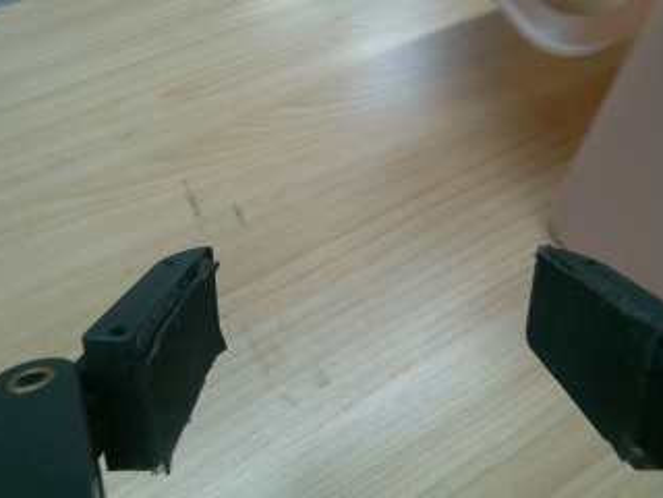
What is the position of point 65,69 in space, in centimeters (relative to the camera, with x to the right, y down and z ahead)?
(-19.1, -12.9, 31.9)

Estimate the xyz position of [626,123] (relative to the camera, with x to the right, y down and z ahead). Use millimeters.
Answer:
(108, -46, 164)

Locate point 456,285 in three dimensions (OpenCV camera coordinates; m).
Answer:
(0.060, 0.017, 0.216)

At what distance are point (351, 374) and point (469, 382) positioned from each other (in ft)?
0.164

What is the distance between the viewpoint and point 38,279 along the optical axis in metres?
0.227

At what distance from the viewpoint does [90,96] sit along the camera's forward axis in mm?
302

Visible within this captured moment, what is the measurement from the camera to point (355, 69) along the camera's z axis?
12.02 inches

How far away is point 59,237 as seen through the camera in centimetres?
24.1

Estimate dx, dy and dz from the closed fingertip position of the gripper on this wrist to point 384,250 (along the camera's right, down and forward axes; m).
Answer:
(0.018, -0.007, 0.114)

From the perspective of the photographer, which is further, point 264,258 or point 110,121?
point 110,121

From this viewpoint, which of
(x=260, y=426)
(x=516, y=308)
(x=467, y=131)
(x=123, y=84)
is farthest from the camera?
(x=123, y=84)

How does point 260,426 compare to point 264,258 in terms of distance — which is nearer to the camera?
point 260,426

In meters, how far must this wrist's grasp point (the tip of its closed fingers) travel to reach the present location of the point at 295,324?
0.101

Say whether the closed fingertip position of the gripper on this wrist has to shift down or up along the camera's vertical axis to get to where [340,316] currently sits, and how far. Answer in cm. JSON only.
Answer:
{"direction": "down", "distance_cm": 2.4}

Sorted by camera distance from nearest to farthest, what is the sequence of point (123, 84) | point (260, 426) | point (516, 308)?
point (260, 426)
point (516, 308)
point (123, 84)

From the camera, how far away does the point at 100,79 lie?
31.2cm

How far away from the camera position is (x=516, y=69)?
29.7 centimetres

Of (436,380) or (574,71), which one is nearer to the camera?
(436,380)

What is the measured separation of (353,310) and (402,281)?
28 millimetres

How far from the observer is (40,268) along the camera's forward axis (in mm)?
230

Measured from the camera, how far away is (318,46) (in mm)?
320

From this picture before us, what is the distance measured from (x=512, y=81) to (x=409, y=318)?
0.598ft

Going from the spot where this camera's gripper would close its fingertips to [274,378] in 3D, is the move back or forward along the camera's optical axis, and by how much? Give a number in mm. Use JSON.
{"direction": "forward", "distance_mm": 81}

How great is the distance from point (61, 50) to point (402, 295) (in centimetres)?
31.4

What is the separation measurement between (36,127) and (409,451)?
0.968 ft

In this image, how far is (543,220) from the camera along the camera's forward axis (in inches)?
9.17
